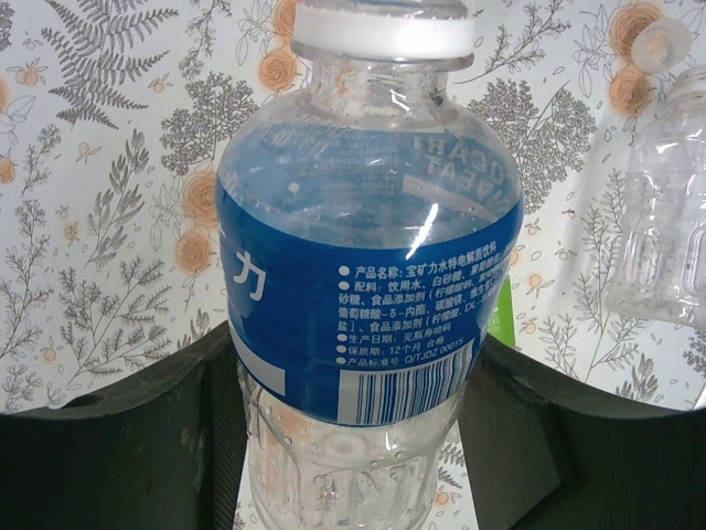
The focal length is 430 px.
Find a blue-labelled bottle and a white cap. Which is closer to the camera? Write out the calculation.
Blue-labelled bottle: at (368, 198), depth ≈ 6.9 cm
White cap: at (663, 44), depth ≈ 29.4 cm
Comparison: 6.9 < 29.4
Closer to the camera: blue-labelled bottle
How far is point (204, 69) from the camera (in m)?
0.317
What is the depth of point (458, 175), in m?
0.074
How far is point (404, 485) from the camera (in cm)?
10.7
